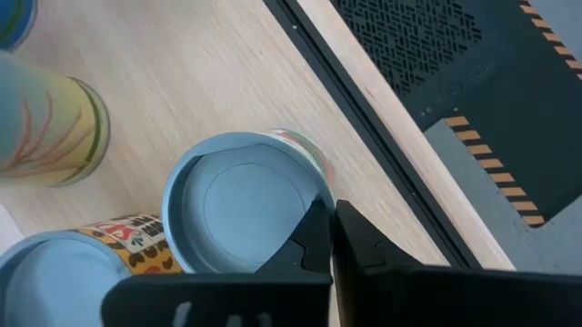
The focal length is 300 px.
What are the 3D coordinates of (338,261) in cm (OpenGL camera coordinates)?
(1.2, -2.6, -8.1)

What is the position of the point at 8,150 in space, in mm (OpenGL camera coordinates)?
(-111, 6, -113)

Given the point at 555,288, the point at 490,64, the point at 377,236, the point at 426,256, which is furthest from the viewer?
the point at 490,64

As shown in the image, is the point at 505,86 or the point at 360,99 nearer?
the point at 360,99

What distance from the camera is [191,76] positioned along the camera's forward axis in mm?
167

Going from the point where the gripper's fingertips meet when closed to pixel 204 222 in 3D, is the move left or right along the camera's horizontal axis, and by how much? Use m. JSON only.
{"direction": "left", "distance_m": 0.045}

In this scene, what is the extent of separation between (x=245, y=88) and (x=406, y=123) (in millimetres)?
99

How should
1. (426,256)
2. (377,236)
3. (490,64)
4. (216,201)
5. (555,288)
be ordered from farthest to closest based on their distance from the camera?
(490,64) > (426,256) > (216,201) > (377,236) > (555,288)

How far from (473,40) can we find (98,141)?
89.9cm

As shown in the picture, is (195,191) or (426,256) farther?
(426,256)

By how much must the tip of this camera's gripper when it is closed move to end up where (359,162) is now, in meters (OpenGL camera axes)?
(0.026, 0.021, -0.057)

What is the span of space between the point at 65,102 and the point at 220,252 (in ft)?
0.357

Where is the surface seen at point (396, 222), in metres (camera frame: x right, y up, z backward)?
(0.057, -0.031, -0.165)

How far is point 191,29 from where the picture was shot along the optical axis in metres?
0.168

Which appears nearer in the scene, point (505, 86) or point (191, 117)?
point (191, 117)

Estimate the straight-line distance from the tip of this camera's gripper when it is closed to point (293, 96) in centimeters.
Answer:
8.3

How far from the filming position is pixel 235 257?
0.111 meters

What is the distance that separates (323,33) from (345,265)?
0.146m

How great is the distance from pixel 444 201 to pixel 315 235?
0.130m

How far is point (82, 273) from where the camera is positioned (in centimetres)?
11.1

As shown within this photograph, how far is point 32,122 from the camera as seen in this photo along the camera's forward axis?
0.392ft

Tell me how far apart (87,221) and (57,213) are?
0.018m

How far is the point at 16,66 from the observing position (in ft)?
0.396

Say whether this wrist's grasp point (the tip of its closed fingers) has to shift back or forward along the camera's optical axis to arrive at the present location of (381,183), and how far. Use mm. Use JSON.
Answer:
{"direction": "forward", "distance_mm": 57}

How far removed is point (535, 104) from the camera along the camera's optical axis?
30.78 inches

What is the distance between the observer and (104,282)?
111 millimetres

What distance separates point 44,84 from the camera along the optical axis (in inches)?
5.14
